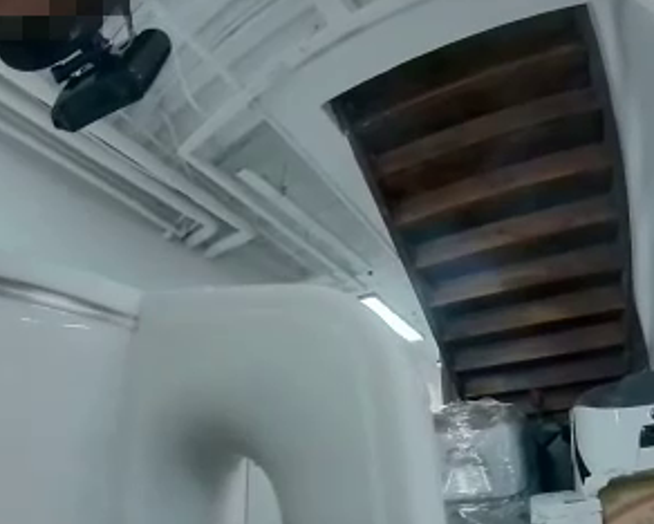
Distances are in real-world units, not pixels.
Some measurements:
The distance from pixel 630,263 to pixel 460,377 is 1.4 m.
Pixel 449,377 is farther from the camera than pixel 527,227 by 0.6 m.
In this image, the depth of pixel 321,236 is roughly 2.5 m.
Out of pixel 652,160 and pixel 162,202, closest to the camera is pixel 652,160.
